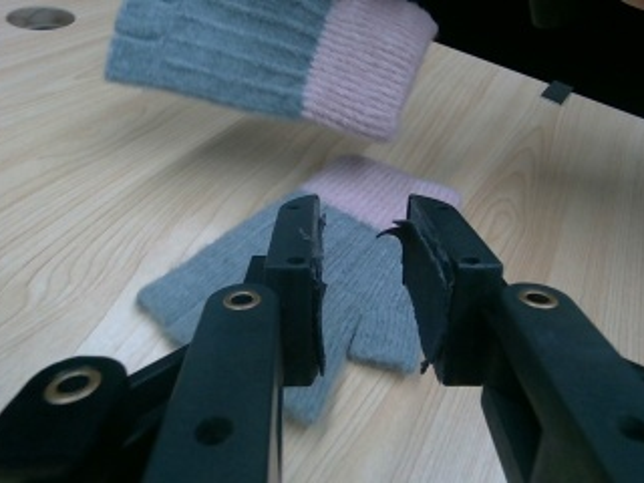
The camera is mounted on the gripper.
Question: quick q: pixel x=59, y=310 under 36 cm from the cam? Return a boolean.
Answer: True

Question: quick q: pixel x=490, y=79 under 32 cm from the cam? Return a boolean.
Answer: False

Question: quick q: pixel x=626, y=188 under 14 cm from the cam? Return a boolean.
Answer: False

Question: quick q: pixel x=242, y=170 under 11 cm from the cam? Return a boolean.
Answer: False

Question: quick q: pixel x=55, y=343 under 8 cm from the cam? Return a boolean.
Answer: False

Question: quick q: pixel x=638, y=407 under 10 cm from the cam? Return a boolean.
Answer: True

